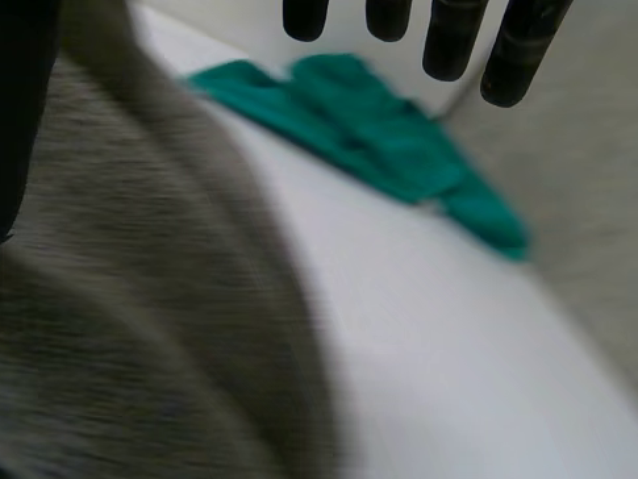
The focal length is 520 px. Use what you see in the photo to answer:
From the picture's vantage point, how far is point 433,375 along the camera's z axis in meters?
0.346

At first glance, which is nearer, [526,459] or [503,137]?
[526,459]

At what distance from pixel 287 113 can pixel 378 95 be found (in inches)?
6.62

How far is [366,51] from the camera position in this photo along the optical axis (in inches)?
29.98

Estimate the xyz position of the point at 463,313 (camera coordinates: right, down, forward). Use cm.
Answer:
(12.0, 6.2, 44.2)

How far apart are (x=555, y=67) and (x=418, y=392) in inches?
23.02

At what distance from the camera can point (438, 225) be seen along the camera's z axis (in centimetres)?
58.0

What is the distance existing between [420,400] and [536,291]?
34.0 centimetres

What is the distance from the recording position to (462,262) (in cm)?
53.6

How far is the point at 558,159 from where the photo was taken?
2.243 ft

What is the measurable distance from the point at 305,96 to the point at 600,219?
36.8 cm

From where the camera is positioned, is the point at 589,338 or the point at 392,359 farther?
the point at 589,338

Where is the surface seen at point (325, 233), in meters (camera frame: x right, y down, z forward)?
(0.005, -0.005, 0.414)

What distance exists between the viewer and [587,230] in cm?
62.6

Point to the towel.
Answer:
[105, 358]

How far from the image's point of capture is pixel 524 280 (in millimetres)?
605

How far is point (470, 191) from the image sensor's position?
2.070 feet

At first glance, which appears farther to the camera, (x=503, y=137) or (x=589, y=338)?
(x=503, y=137)
